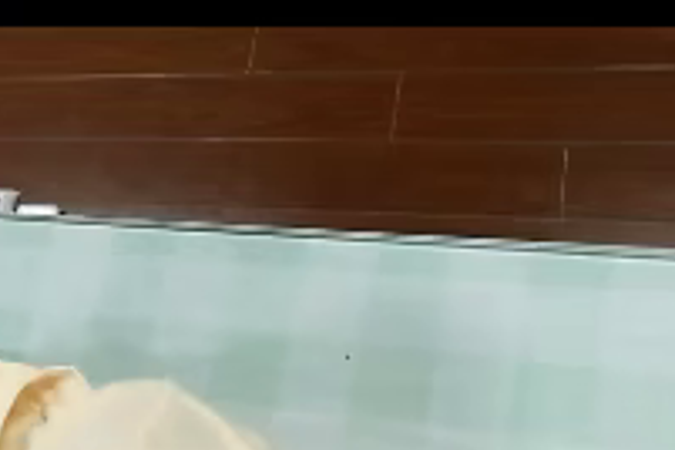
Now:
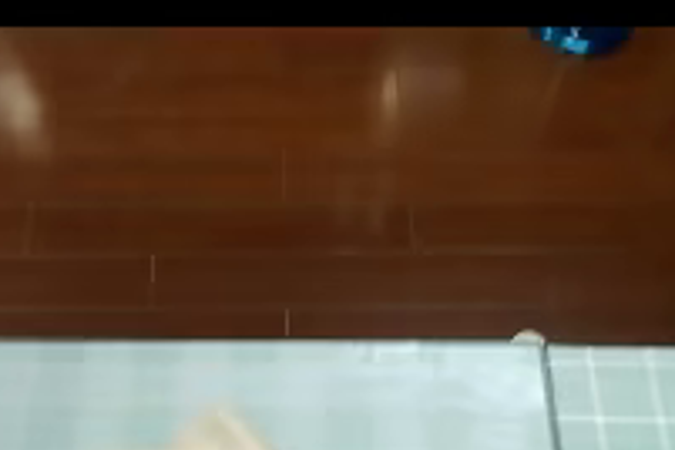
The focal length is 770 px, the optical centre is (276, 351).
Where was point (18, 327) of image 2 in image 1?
[234, 161]
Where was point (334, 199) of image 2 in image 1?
out of view
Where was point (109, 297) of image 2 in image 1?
[340, 125]
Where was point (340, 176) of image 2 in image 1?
out of view
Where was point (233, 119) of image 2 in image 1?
out of view
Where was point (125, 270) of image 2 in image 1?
[363, 90]
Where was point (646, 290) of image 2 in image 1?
out of view
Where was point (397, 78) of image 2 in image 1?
out of view
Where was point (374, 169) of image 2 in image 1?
out of view
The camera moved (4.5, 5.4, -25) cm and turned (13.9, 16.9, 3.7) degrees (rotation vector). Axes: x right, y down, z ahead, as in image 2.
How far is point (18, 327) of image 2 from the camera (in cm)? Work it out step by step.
Match in image 1: (234, 161)
Lens distortion: small
With the camera's turn undone = (234, 161) rotated by (-13.9, -16.9, -3.7) degrees = (-7, 358)
Disparity in y = 358 − 327 = 31 px
Pixels from centre = 358 − 351 = 7 px
Depth = (focal length × move down − pixels from centre × move ahead) ÷ disparity = (770 × 5.4 − 7 × (-25)) ÷ 31 = (4158 − (-175)) ÷ 31 = 4333 ÷ 31 = 139.8 cm
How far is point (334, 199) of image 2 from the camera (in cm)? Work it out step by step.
Match in image 1: out of view, so can't triangulate
Estimated depth ≈ 147.6 cm
